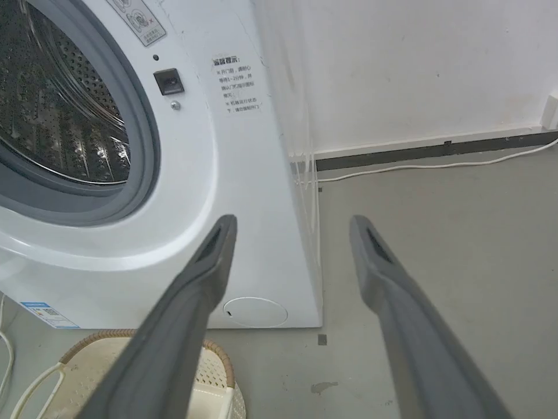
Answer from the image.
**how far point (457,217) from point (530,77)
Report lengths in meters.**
approx. 0.413 meters

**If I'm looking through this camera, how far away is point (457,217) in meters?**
approx. 0.678 meters

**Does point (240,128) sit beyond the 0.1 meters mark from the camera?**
yes

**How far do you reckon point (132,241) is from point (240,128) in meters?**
approx. 0.273 meters

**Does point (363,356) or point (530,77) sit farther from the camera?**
point (530,77)

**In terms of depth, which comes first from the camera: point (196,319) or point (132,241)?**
point (196,319)

